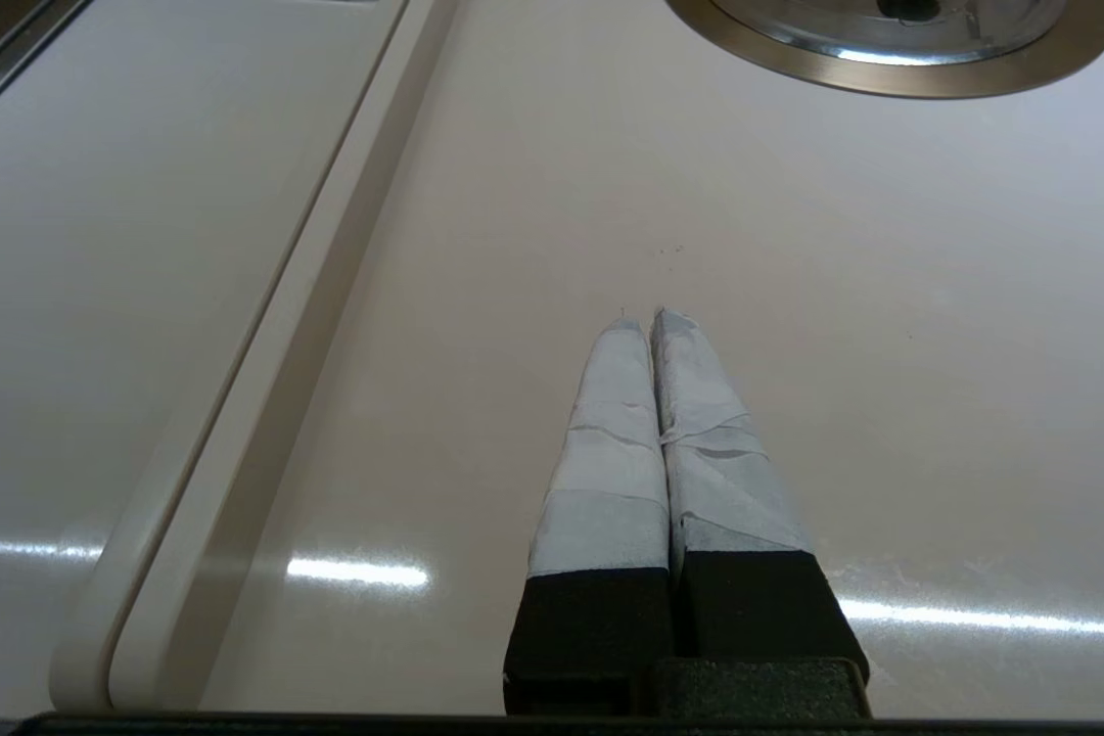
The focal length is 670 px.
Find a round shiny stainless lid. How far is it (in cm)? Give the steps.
Location: (880, 32)
Opposite edges: (762, 32), (1045, 32)
Size in pixels = 1045 - 762 = 283 px
True size ≈ 17.2 cm
Depth = focal length × true size / size in pixels = 670 × 17.2 / 283 = 40.7 cm
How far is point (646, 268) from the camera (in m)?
0.30
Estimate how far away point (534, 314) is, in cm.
28.9
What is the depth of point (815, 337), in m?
0.28
